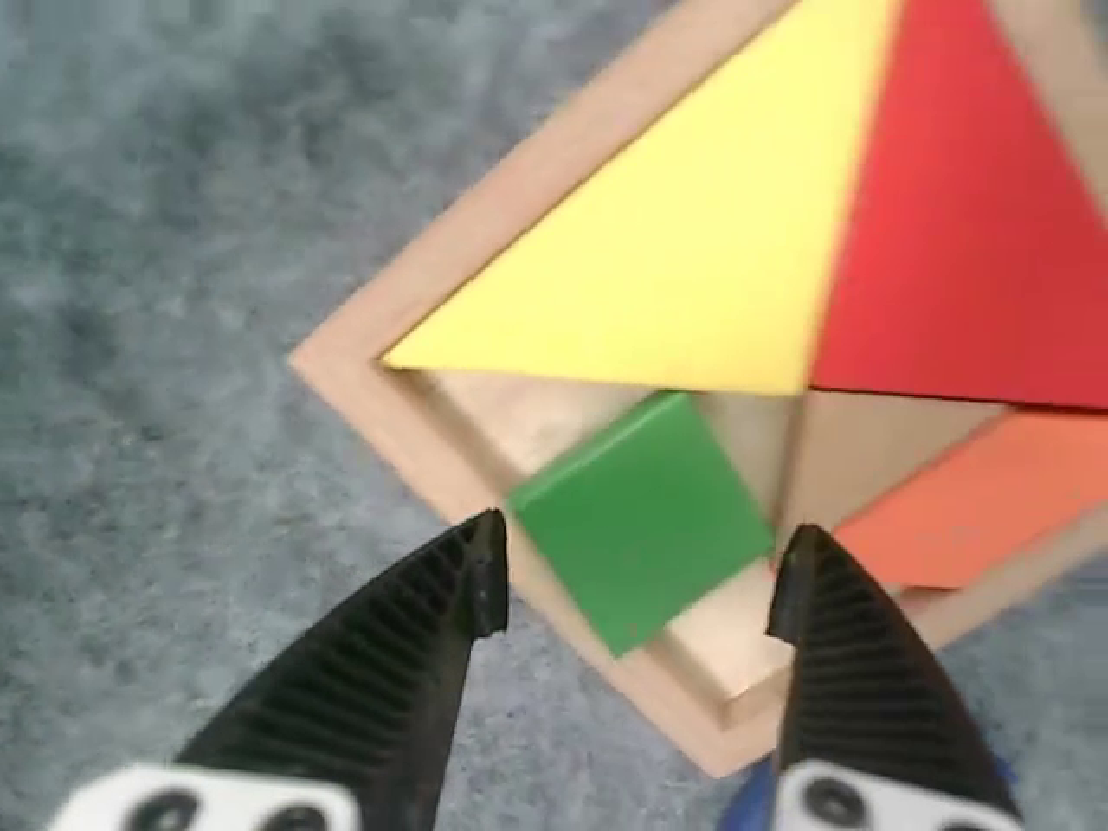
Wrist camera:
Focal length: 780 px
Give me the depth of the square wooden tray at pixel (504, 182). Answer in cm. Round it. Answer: The depth of the square wooden tray at pixel (504, 182) is 12 cm.
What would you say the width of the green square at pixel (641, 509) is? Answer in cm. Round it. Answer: A gripper closing on the green square at pixel (641, 509) needs an opening of about 4 cm.
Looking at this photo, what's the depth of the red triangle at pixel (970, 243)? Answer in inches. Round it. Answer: The red triangle at pixel (970, 243) appears at a camera distance of 5 in.
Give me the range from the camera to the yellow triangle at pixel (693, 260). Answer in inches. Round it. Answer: The yellow triangle at pixel (693, 260) appears at a camera distance of 5 in.
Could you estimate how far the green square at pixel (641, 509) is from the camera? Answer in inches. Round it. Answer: From where the picture was taken, the green square at pixel (641, 509) is about 5 in away.
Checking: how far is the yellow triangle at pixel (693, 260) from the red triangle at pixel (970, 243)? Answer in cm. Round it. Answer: The red triangle at pixel (970, 243) lies at a distance from the yellow triangle at pixel (693, 260) of about 4 cm.
